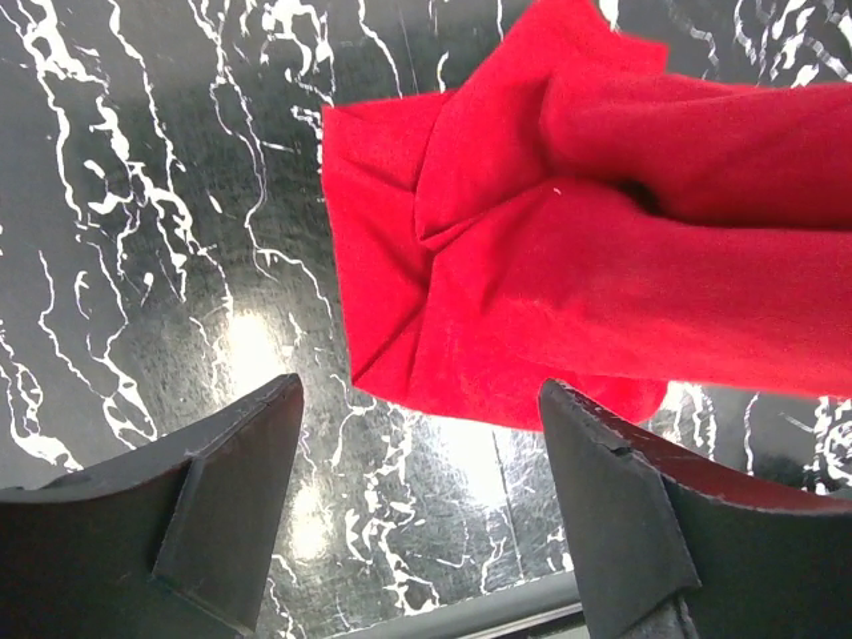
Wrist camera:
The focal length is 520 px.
How far left/right must the TCP travel to sit in line with the red cloth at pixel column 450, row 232, in centimetres? Return JSON. Use signs: + is right.
=> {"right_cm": 1.4}
What's the along-axis gap between the gripper tips and the red cloth, in centimetres? Return JSON.
=> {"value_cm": 15.6}
